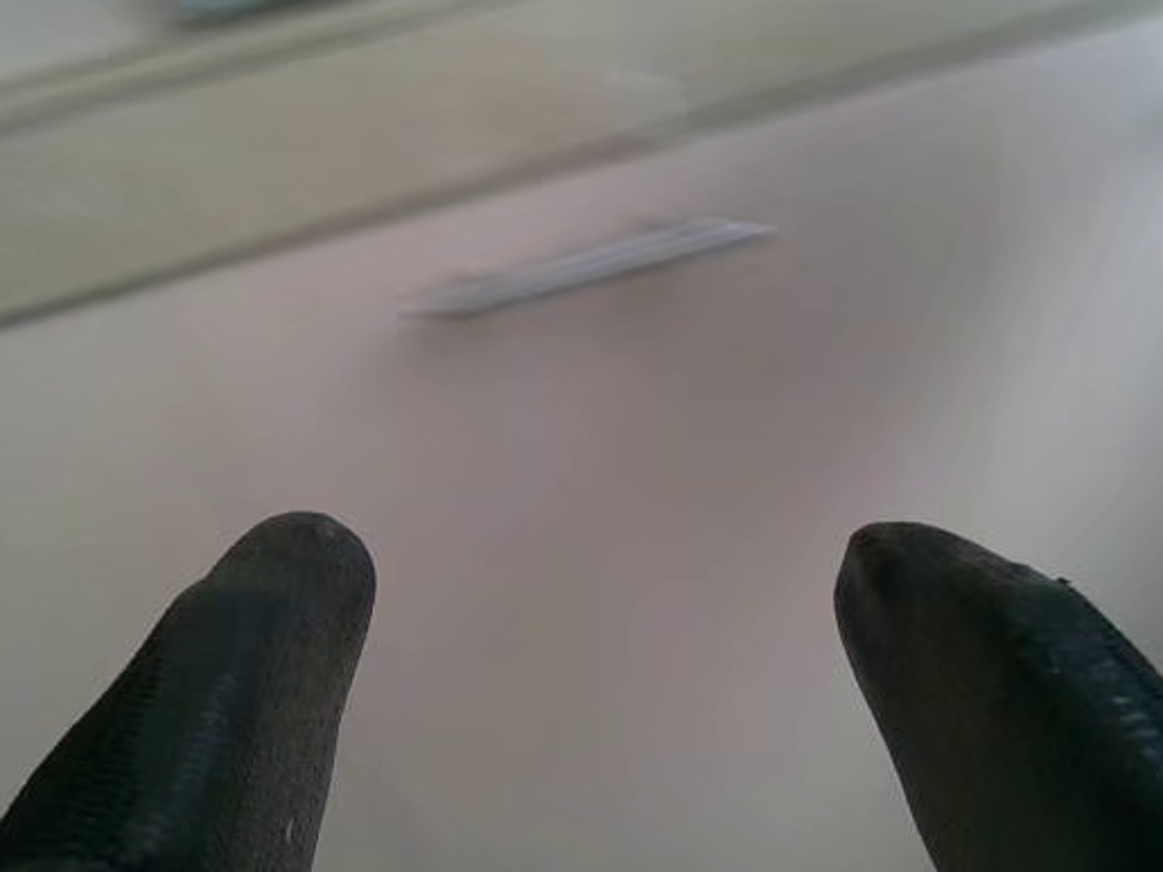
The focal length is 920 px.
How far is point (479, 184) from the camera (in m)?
0.391
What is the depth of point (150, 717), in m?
0.063
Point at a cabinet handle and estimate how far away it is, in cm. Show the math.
Position in the image: (520, 285)
Opposite edges: (410, 313), (748, 222)
Apparent span = sqrt((748 - 410)^2 + (313 - 222)^2) = 350 px
True span: about 16.2 cm
Depth = focal length * true span / apparent span = 920 * 16.2 / 350 = 42.6 cm
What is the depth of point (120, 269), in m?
0.376
